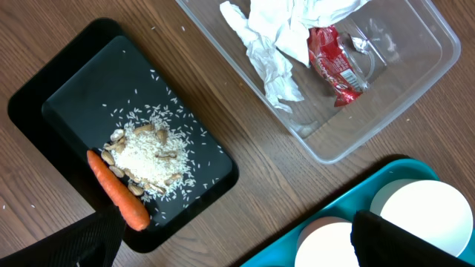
> Tearing strips off a print of this image starting at its bottom, which of the carrot or the red wrapper is torn away first?
[1] the red wrapper
[2] the carrot
[2] the carrot
> From the camera's spot, on which side of the carrot should I tell someone to look for the red wrapper, right or left?
[1] right
[2] left
[1] right
> Seen from the camera, is the motion right or left when the hand shifts sideways from where the carrot is to where the red wrapper is?
[1] right
[2] left
[1] right
> Cutting the print down the middle and keeping only the right piece, would you still have most of the black tray @ (91, 77)?
[1] yes
[2] no
[2] no
